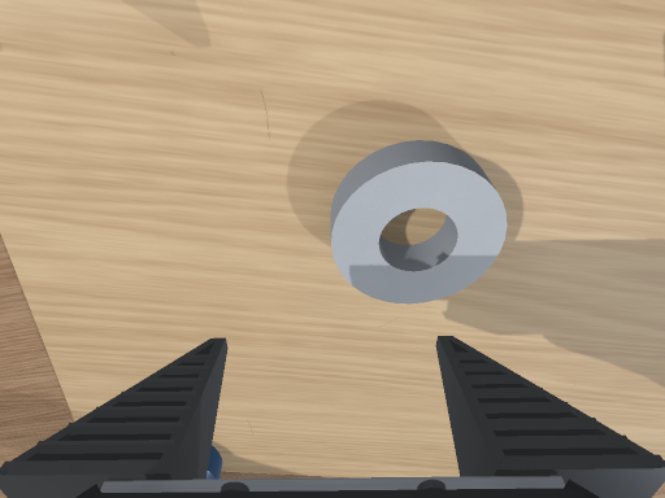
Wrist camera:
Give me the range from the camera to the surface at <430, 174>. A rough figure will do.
~0.16 m
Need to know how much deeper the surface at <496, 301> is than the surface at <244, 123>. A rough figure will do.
~0.06 m
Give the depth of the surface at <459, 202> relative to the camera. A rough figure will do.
~0.16 m
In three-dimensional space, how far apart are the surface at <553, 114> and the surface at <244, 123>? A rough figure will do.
~0.12 m
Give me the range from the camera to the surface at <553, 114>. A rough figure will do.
~0.16 m
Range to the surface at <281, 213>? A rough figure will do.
~0.19 m
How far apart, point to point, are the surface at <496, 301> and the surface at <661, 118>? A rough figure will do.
~0.11 m
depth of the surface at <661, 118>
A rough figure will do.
~0.17 m
